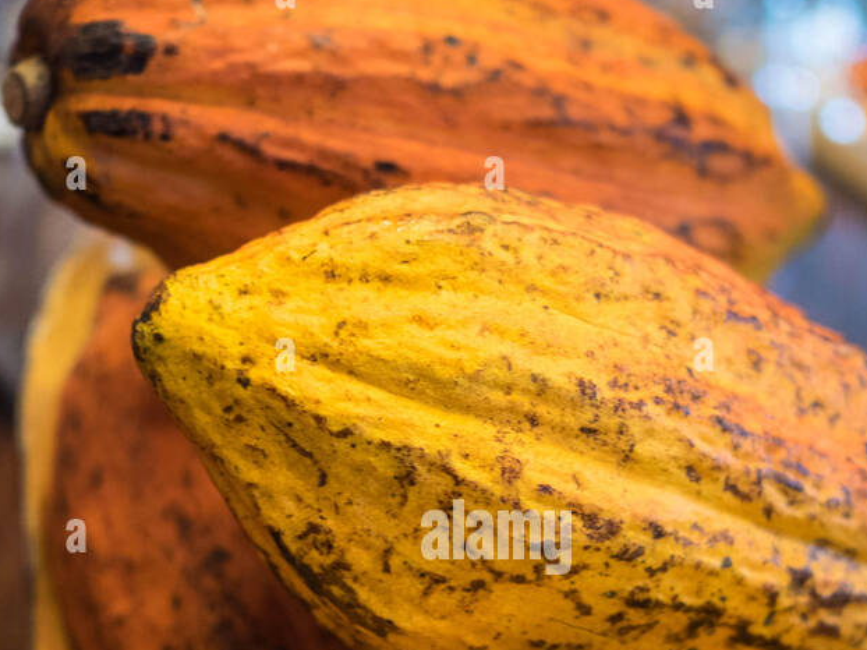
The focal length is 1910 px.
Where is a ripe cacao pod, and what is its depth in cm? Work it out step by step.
Location: (382, 91)
Opposite edges: (16, 62), (771, 131)
Size in pixels = sqrt((771 - 16)^2 + (131 - 62)^2) = 758 px
Physical size ≈ 16.9 cm
Distance = focal length * physical size / size in pixels = 1910 * 16.9 / 758 = 42.6 cm
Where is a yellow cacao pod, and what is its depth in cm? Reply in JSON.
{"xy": [552, 448], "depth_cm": 35.6}
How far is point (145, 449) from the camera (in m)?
0.444
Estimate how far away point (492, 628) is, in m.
0.360
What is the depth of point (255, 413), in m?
0.356
